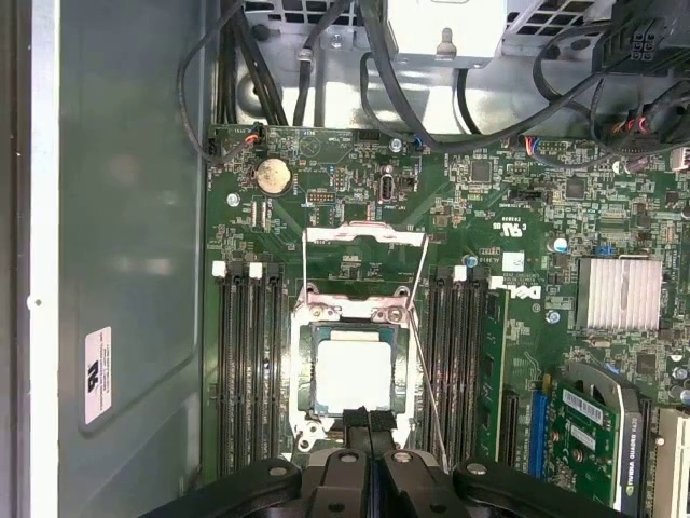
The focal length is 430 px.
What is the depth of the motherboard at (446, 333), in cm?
26.3
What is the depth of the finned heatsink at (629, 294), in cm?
25.2
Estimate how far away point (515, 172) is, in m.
0.259
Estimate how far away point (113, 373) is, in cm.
15.8
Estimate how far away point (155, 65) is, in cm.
18.4
